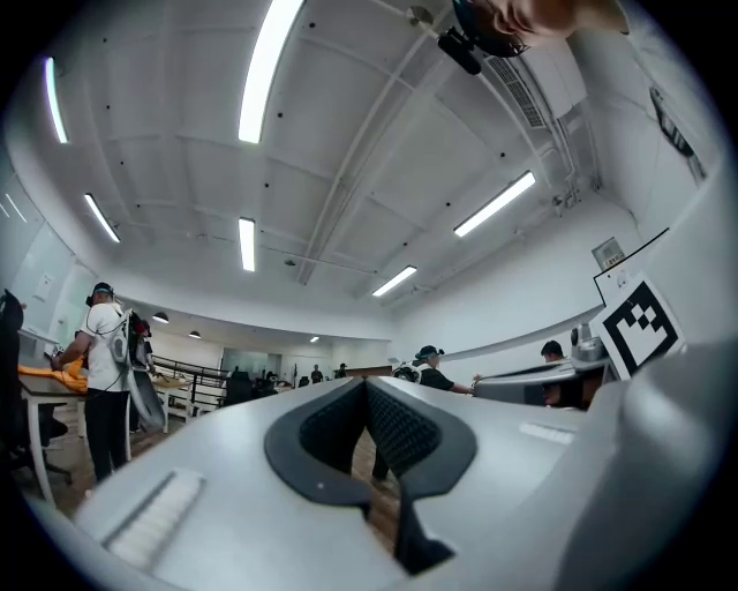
Operator: Which is nearer to us in this shot, pixel (388, 178) or pixel (353, 313)? Answer in JSON.
Robot: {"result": "pixel (388, 178)"}
Operator: Which is nearer to us in this shot, pixel (260, 326) or pixel (444, 224)? Answer in JSON.
Robot: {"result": "pixel (444, 224)"}
Operator: Which is nearer to us in this shot, pixel (459, 289) or pixel (375, 180)? Answer in JSON.
Robot: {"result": "pixel (375, 180)"}
